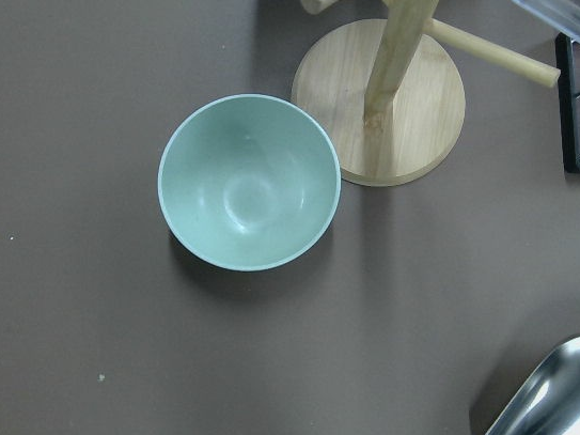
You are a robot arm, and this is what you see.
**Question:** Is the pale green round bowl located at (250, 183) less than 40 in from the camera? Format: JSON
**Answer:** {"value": true}

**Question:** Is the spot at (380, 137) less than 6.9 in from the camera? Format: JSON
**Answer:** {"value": false}

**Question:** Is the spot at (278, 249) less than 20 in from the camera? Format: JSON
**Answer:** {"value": true}

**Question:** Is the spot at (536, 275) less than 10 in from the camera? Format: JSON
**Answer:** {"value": false}

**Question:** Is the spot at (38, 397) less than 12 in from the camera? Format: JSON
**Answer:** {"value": false}

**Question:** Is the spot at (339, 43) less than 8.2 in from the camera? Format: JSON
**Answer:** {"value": false}

